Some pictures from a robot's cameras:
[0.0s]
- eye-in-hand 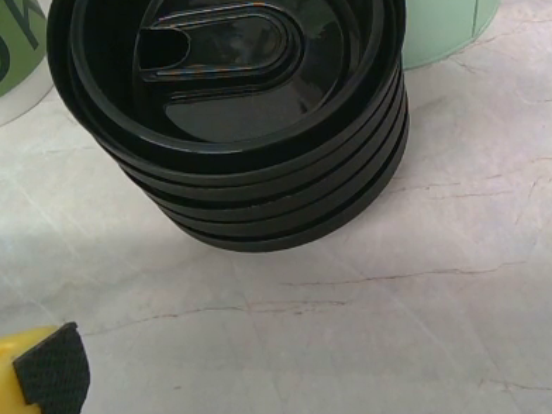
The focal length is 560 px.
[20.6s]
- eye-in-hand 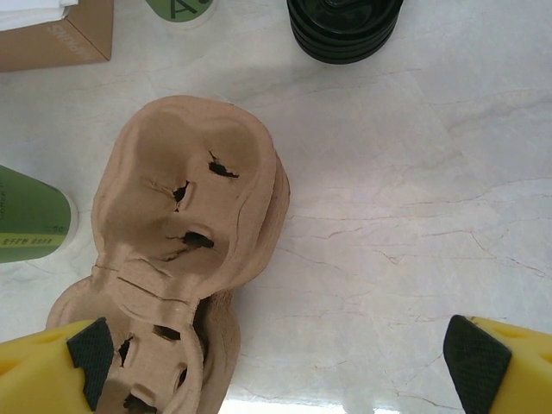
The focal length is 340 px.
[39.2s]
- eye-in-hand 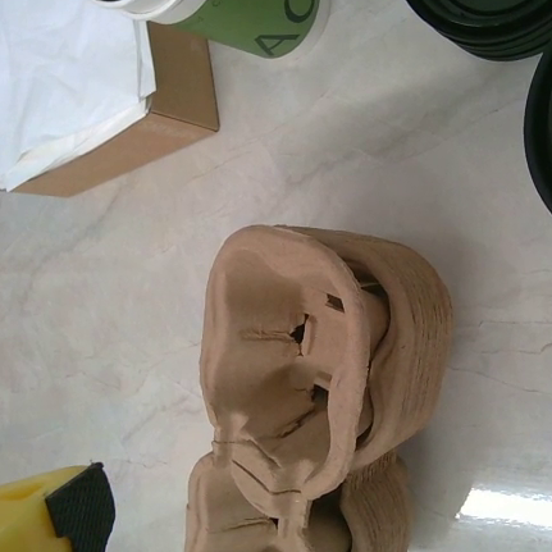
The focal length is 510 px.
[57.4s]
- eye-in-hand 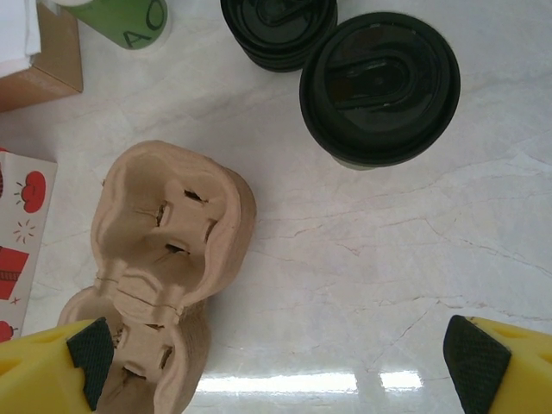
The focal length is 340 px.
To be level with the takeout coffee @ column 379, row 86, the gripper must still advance 123 mm.
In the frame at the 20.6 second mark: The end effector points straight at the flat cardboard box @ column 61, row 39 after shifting 184 mm left and 75 mm up.
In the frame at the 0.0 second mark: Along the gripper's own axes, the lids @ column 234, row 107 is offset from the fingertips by 33 mm left, 14 mm up and 74 mm forward.
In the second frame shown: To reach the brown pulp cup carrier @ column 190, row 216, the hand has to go left.
